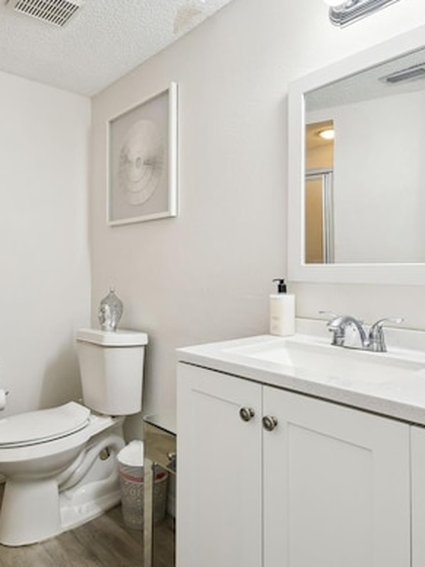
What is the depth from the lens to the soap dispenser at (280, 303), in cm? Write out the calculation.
Opposite edges: (282, 278), (282, 336)
Real span across the view ≈ 19.2 cm
Apparent span = 336 - 278 = 58 px
Focal length ≈ 420 px
Distance = focal length · real span / apparent span = 420 · 19.2 / 58 = 139.0 cm
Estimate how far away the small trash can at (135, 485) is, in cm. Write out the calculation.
Opposite edges: (133, 440), (141, 529)
Real span across the view ≈ 38.9 cm
Apparent span = √((141 - 133)² + (529 - 440)²) = 89 px
Distance = focal length · real span / apparent span = 420 · 38.9 / 89 = 183.6 cm
